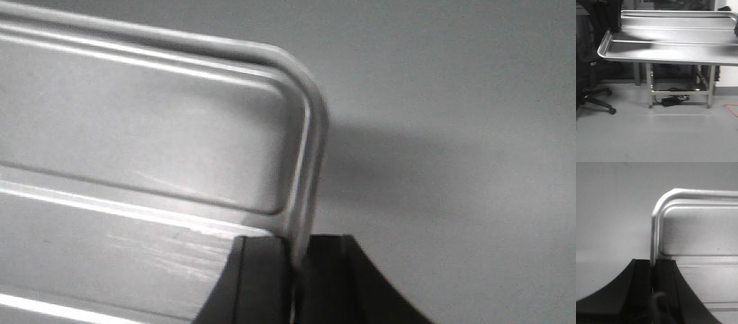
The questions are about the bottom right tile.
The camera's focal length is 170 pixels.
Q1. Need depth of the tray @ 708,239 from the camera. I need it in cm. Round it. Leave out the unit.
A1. 13

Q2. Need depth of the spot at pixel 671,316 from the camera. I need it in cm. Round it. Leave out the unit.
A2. 7

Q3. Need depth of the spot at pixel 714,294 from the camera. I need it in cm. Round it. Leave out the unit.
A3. 14

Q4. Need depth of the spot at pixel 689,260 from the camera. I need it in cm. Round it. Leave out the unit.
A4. 13

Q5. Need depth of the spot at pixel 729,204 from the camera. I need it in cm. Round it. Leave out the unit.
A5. 12

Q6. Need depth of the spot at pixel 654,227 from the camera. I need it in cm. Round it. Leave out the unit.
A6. 12

